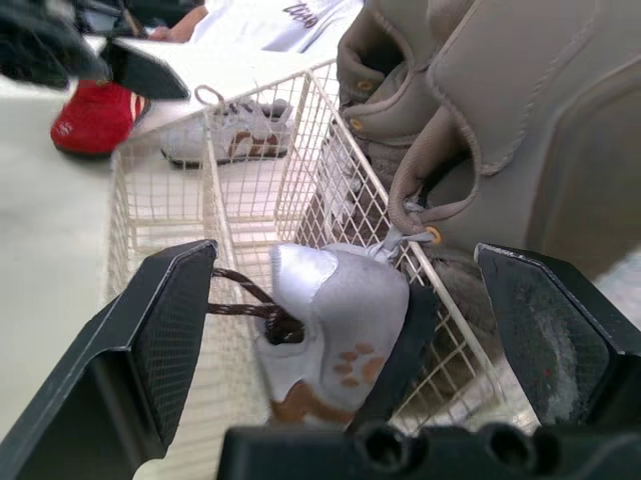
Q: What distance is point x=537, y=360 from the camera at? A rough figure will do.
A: 76 millimetres.
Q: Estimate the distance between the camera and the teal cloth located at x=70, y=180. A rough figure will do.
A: No teal cloth in view, so I can't say.
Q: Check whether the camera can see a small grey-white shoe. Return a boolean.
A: True
